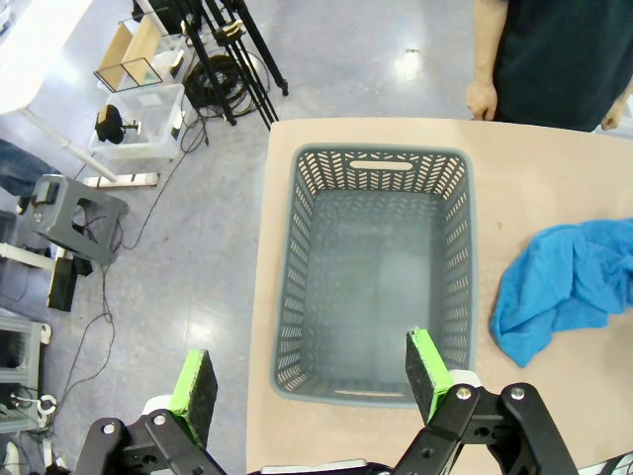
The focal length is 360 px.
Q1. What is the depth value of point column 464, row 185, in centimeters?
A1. 41.6

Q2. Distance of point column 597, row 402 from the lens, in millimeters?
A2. 404

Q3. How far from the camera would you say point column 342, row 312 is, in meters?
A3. 0.502

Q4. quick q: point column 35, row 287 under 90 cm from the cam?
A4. no

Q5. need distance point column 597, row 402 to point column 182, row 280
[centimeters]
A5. 150.3

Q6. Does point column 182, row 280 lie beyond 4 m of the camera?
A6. no

